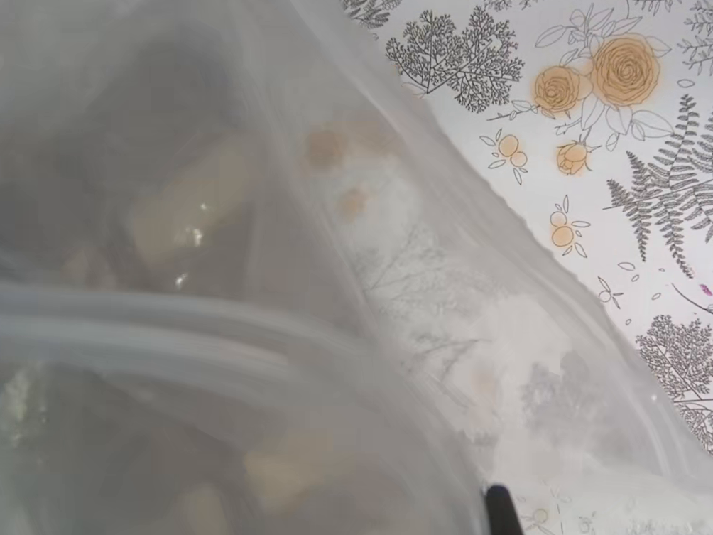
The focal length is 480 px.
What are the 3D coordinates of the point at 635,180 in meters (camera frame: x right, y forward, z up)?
(0.163, 0.250, 0.048)

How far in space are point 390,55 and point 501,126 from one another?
81mm

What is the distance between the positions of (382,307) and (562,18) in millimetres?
197

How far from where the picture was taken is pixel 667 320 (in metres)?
0.25

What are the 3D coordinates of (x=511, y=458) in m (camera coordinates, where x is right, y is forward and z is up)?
(0.093, 0.277, -0.107)

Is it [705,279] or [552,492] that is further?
[552,492]

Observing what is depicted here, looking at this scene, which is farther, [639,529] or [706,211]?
[639,529]

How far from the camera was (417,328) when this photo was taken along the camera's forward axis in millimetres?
292

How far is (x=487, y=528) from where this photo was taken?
8.2 cm

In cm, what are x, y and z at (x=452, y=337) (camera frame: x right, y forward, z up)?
(5.9, 28.7, -3.9)

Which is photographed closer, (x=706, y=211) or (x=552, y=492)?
(x=706, y=211)

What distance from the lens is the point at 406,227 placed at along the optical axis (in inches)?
11.74

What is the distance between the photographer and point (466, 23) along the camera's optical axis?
28.0 centimetres

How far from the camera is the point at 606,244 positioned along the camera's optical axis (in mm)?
257

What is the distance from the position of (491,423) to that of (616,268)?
11.4cm

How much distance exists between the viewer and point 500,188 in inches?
10.90

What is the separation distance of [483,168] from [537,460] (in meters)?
0.17

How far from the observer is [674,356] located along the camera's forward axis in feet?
0.81

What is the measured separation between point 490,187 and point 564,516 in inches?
7.44

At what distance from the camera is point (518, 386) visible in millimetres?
276

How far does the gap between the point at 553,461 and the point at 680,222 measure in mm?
153
